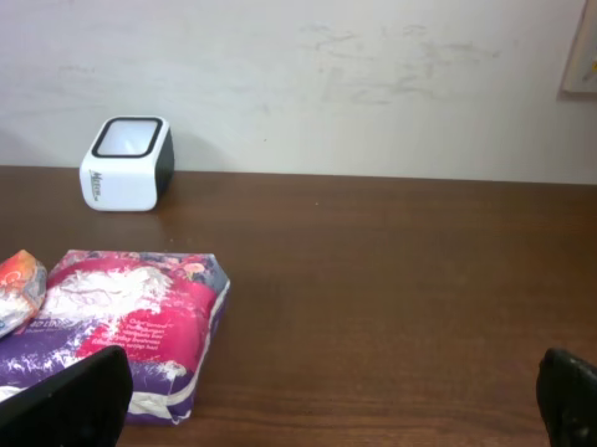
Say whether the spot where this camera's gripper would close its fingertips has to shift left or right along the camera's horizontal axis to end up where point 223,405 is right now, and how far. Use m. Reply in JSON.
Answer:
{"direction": "left", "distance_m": 0.058}

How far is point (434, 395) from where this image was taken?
0.919 feet

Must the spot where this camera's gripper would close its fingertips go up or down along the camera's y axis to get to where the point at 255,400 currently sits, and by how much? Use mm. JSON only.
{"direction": "down", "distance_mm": 88}

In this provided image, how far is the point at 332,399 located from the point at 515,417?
125 millimetres

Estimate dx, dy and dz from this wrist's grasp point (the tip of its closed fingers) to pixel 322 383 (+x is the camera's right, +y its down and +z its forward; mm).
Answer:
(11, 82, 198)

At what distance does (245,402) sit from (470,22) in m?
0.522

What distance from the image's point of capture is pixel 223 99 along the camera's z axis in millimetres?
587

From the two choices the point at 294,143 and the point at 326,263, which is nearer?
the point at 326,263

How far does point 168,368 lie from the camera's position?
0.242 m

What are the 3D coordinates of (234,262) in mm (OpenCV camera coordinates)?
(-65, 41, 426)

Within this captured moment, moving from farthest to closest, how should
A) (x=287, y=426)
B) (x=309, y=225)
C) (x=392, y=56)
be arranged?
(x=392, y=56) > (x=309, y=225) > (x=287, y=426)

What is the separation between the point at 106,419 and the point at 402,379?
0.808ft

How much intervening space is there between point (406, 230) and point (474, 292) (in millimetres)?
125

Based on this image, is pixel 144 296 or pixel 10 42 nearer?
pixel 144 296

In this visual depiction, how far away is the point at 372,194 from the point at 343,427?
0.364 metres

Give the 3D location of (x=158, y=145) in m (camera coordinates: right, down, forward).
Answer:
(-0.177, -0.099, 0.529)

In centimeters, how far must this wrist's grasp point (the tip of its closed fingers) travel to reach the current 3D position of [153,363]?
18.0

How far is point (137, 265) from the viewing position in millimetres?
317

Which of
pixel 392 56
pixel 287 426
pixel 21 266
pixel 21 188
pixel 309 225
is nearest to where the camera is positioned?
pixel 287 426

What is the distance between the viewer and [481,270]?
1.342ft

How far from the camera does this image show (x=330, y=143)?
0.607 metres

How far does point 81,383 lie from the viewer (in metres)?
0.081

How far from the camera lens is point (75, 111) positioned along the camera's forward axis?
612mm

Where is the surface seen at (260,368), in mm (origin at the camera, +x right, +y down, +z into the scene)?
(-28, 109, 306)

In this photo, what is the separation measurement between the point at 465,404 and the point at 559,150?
484 mm

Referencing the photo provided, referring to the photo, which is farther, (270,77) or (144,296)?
(270,77)

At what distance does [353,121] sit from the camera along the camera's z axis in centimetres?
58.7
